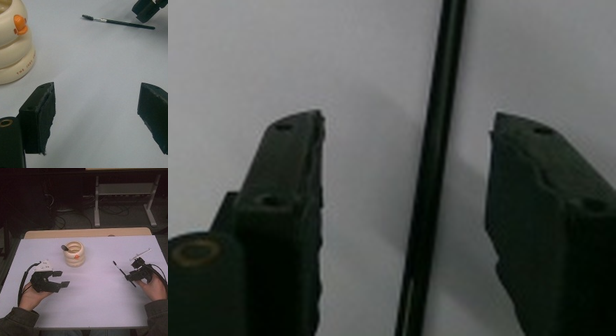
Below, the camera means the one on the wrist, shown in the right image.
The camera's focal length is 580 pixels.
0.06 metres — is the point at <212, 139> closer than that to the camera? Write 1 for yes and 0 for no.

0

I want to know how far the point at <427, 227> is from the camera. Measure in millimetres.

130 millimetres

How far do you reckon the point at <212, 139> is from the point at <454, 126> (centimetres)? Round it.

6 centimetres

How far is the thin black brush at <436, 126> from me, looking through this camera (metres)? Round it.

0.13 metres

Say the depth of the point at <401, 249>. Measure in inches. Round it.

5 inches

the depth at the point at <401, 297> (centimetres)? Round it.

13 centimetres

